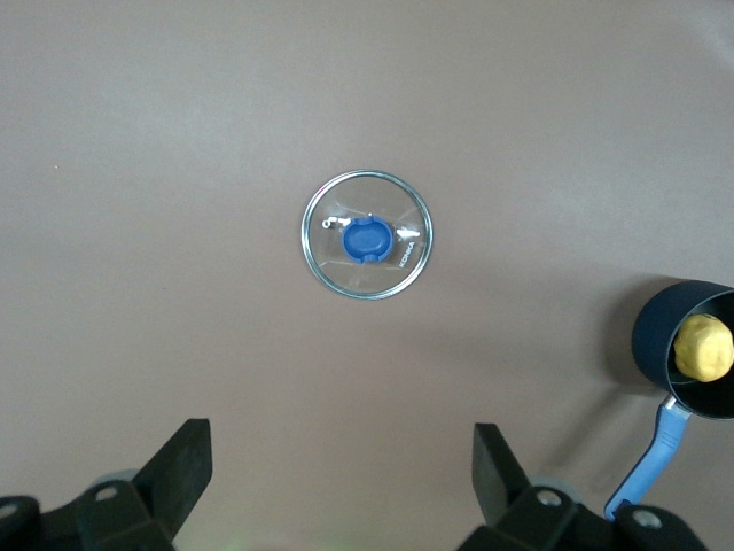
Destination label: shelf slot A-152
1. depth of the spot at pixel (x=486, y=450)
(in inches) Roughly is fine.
5 inches
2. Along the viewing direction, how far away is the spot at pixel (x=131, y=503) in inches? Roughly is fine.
4 inches
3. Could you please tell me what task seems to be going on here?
The robot seems to be getting ready to pick up the glass lid, perhaps to cover the pot.
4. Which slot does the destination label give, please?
Shelf slot A-152
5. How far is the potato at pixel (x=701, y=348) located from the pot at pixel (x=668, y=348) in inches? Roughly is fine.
2 inches
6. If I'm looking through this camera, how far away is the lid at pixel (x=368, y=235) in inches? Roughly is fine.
21 inches
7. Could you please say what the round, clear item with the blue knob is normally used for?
It is normally used to cover cookware and keep in heat and steam.
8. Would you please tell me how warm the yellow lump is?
I'm sorry, but I can't tell its temperature from the photo.
